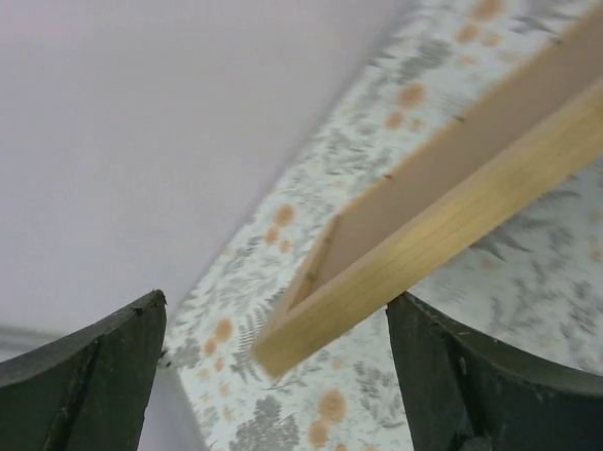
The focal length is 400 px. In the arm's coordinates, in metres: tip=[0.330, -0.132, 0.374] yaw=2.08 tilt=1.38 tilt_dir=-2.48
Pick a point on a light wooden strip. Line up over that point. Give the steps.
Light wooden strip: at (566, 143)
Going straight down, the gripper lands at: (507, 390)
Offset right in the image ≈ 0.099 m
Offset up in the image ≈ 0.027 m
Image right, in the arm's axes = (cos(yaw), sin(yaw)) = (cos(2.08), sin(2.08)) = (-0.487, 0.873)
Image up, in the arm's axes = (-sin(yaw), cos(yaw)) = (-0.873, -0.487)
Move = offset right × image right + offset up × image up = 0.099 × (-0.487, 0.873) + 0.027 × (-0.873, -0.487) = (-0.072, 0.073) m
Target = tip + move = (0.330, -0.132) + (-0.072, 0.073) = (0.258, -0.059) m
Length of the move = √((-0.072)² + 0.073²) = 0.103 m
Lined up already (within 0.02 m)? 0.103 ≥ 0.02, so no
